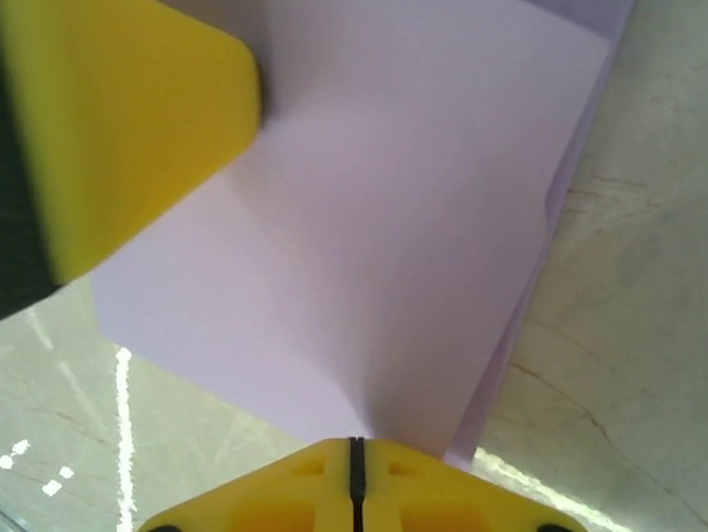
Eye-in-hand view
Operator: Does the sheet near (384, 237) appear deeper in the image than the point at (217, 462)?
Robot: no
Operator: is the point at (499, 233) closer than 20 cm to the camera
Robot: yes
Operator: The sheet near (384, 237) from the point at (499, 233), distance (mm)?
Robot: 19 mm
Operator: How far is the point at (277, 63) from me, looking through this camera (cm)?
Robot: 8.3 cm
